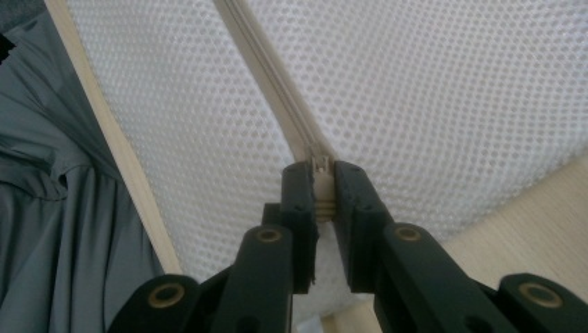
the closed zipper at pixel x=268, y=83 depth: 4.6 in.
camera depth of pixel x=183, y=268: 4.8 in.
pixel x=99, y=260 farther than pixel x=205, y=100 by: 4.2 in.
